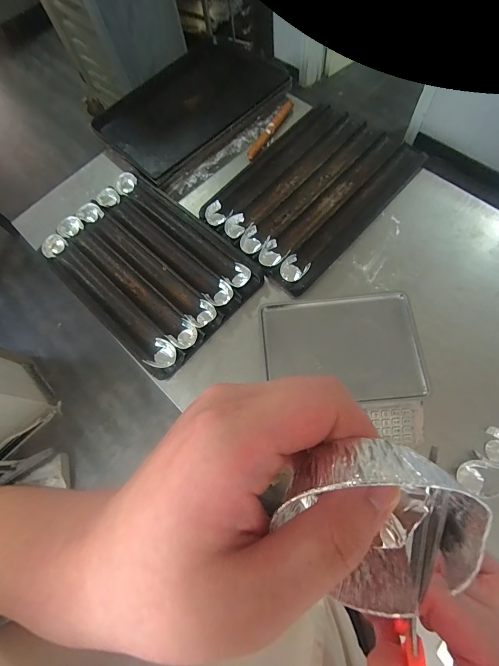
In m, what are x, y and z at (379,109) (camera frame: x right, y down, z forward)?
(0.898, -1.540, 2.207)

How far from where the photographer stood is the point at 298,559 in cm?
10.5

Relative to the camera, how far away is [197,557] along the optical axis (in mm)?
102

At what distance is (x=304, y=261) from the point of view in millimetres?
901

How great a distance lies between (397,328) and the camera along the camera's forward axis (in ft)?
2.31

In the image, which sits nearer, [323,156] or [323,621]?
[323,621]

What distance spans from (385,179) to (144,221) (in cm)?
74.6

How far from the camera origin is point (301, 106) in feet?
3.68

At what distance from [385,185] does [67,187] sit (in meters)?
1.04

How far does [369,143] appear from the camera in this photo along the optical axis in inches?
39.43

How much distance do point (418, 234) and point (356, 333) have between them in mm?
414

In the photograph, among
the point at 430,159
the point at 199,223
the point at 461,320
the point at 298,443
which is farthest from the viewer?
the point at 430,159

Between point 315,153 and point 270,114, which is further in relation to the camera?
point 270,114

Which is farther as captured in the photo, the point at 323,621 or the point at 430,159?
the point at 430,159

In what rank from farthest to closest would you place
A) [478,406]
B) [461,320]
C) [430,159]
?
1. [430,159]
2. [461,320]
3. [478,406]

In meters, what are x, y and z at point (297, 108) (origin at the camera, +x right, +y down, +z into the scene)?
(0.166, -0.784, 1.115)

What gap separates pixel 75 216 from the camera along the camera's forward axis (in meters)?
1.01

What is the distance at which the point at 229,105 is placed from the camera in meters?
1.11

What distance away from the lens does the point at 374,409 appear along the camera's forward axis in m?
0.69

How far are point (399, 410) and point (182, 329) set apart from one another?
562 mm

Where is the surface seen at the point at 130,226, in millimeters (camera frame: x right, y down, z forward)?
(-379, -339, 1016)

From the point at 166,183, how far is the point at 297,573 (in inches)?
44.22

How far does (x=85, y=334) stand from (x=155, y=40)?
171.3 cm
